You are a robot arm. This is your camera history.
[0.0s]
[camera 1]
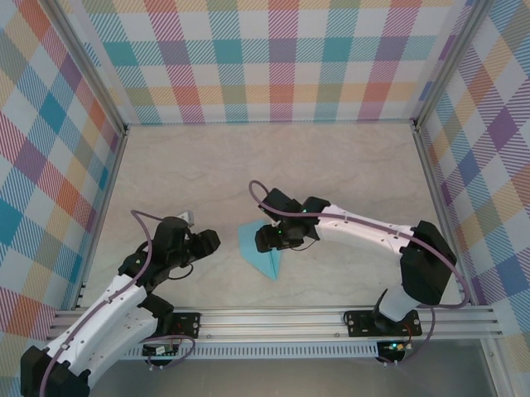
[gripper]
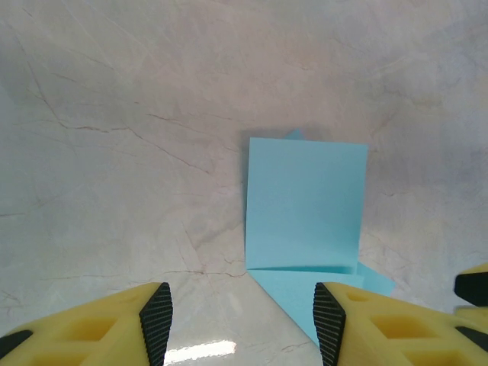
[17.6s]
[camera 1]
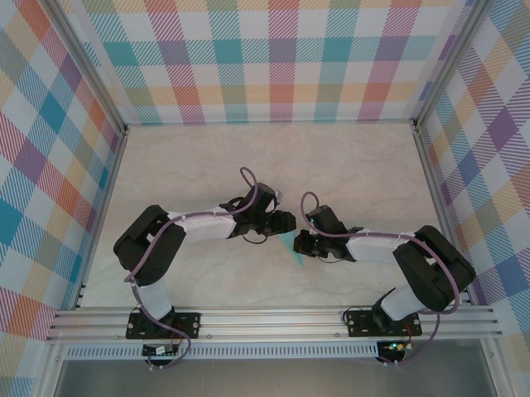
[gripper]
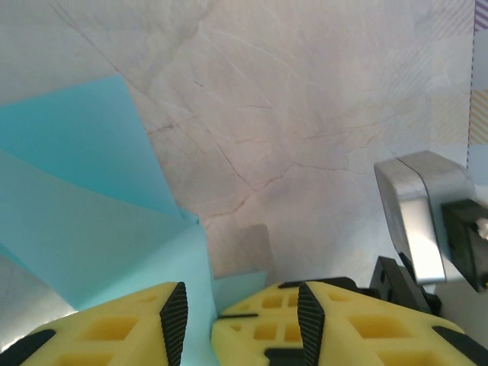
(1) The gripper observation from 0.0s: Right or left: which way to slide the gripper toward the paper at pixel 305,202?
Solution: right
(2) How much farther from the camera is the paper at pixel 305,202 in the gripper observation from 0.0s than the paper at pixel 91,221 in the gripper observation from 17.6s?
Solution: 12.2 cm
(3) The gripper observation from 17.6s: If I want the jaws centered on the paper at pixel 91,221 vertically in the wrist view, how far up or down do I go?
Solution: 1.4 cm up
